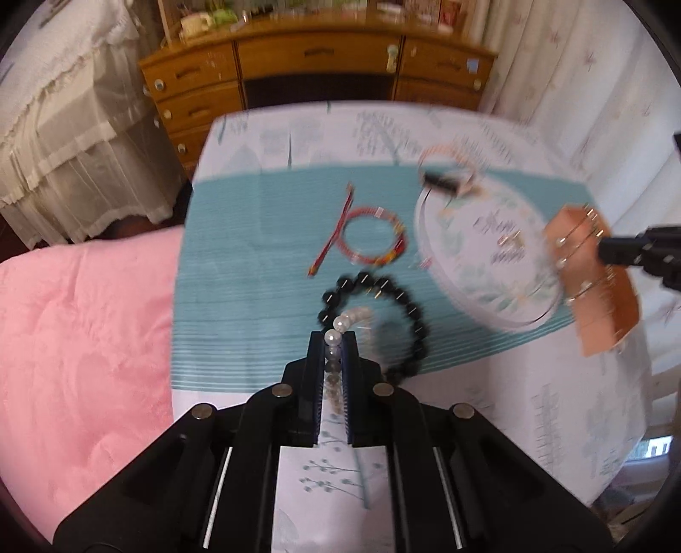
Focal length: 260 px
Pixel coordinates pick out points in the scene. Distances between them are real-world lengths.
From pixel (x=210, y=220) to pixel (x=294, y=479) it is 25.1 cm.
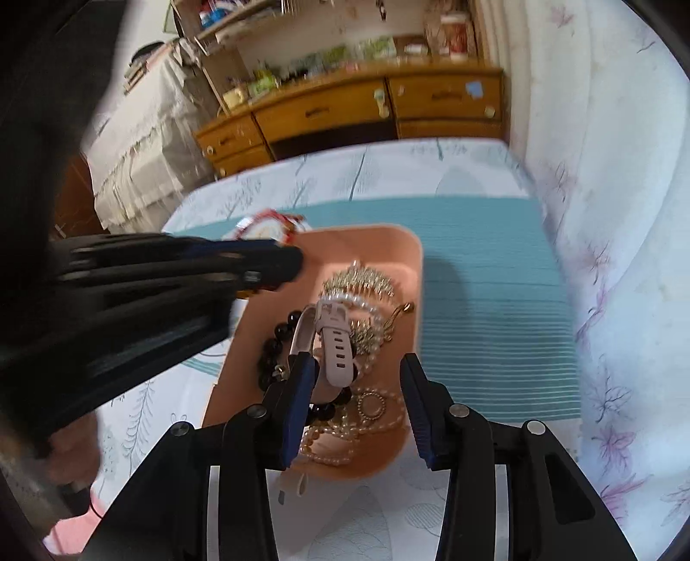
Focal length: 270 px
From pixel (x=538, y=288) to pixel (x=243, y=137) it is 108.2 cm.
